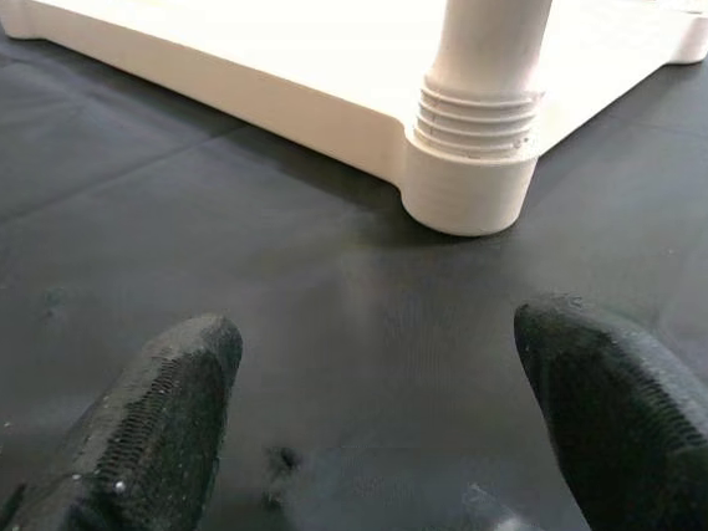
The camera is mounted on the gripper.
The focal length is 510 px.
Query: Does the surface at (441, 274) lie farther from the camera than the surface at (627, 180)?
Result: nope
Query: What is the depth value of the surface at (74, 355)?
Result: 15.0cm
Query: Estimate the distance that separates the surface at (627, 180) and the surface at (665, 246).
Result: 5.9cm
Query: How far would I have to move to get from the surface at (74, 355) to the surface at (676, 490) in a straight line?
Result: 15.2cm
Query: Estimate the distance between the camera and the surface at (10, 213).
Result: 21.3cm
Query: whether the surface at (665, 246) is farther from the viewer than the surface at (26, 32)
Result: nope
Query: Please determine how far apart the surface at (441, 274) and the surface at (10, 213) are.
Result: 18.4cm
Query: What distance is the surface at (676, 490) from the camera at?
Result: 6.1cm
